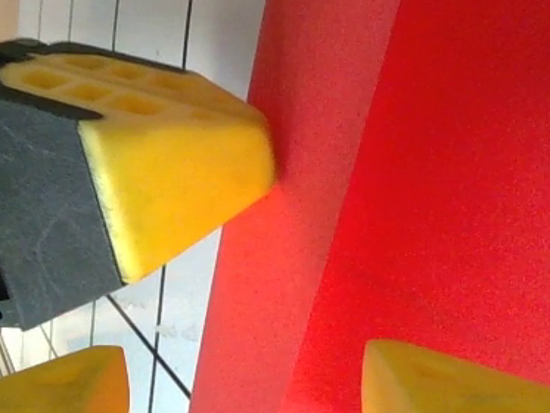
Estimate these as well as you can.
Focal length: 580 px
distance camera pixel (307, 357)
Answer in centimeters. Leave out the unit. 21
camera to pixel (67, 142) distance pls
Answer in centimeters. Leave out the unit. 11
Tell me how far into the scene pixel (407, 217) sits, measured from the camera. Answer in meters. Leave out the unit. 0.17
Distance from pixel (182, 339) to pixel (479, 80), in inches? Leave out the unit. 8
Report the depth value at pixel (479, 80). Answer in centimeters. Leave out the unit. 15
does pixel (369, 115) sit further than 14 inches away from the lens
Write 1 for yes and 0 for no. 0
